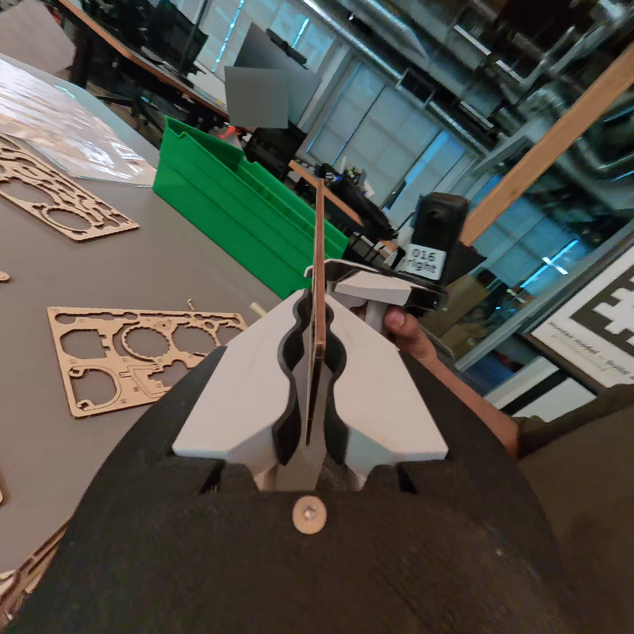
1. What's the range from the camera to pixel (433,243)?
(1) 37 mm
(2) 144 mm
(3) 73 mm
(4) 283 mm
4
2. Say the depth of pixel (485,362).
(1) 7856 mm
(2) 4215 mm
2
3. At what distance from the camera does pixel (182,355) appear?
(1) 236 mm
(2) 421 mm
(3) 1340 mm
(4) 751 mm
1
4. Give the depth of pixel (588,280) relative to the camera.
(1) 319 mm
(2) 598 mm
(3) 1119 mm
2
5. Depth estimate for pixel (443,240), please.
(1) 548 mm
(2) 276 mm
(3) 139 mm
2
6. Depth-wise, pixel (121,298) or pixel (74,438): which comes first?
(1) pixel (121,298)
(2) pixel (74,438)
2
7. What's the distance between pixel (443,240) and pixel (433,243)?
9 mm
